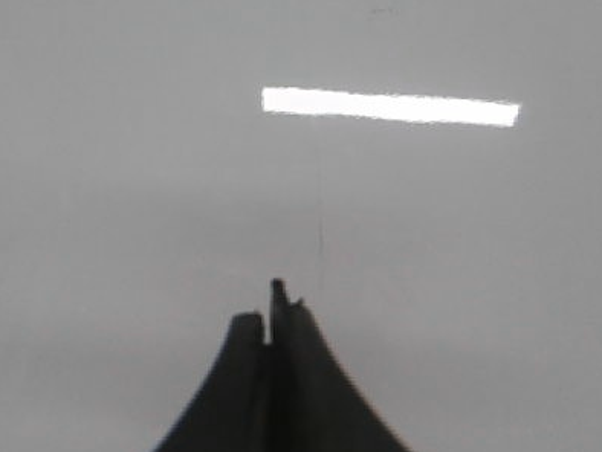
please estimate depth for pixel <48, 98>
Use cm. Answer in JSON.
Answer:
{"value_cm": 31.3}
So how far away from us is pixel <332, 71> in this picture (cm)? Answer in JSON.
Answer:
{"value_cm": 31.0}
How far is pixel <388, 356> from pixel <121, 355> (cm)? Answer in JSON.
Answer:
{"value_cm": 11.3}
